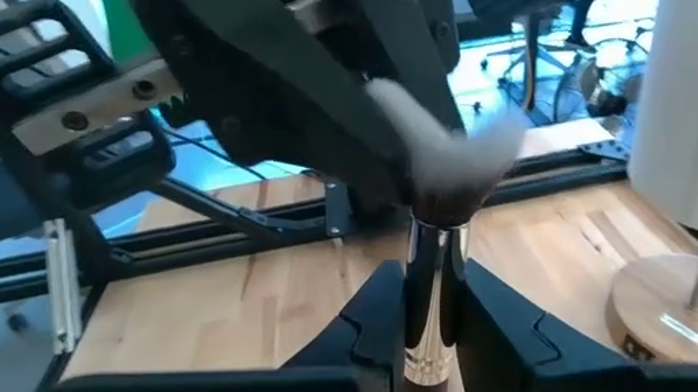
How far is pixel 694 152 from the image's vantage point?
0.253m

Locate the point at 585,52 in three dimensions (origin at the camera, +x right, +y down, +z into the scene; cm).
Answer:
(134.0, -81.4, 239.4)

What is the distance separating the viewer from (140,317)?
545mm

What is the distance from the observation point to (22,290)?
611 mm

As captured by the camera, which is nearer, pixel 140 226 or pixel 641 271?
pixel 641 271

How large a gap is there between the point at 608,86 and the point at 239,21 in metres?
2.307

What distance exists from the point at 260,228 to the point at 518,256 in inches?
12.80

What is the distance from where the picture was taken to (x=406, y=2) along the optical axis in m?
0.094

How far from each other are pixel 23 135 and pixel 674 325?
45.9cm

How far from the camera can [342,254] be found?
57.0 centimetres

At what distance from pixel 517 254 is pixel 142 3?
0.492 metres

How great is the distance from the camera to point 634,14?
2896mm

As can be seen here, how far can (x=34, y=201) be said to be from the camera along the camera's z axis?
20.85 inches

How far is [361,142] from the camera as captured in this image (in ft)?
0.250

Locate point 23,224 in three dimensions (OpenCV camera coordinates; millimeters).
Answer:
(-1045, 93, 1522)

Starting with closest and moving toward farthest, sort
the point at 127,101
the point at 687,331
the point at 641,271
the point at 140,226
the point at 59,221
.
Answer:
1. the point at 127,101
2. the point at 687,331
3. the point at 641,271
4. the point at 59,221
5. the point at 140,226

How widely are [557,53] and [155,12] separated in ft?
9.852

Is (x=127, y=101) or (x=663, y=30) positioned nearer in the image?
(x=127, y=101)

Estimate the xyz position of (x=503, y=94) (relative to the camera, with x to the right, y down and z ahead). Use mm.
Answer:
(985, -643, 2744)

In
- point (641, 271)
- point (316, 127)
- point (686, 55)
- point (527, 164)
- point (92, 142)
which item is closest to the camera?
point (316, 127)

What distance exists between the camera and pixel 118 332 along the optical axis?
1.740 ft

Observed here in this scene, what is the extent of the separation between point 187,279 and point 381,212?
10.40 inches

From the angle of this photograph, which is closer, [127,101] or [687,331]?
[127,101]
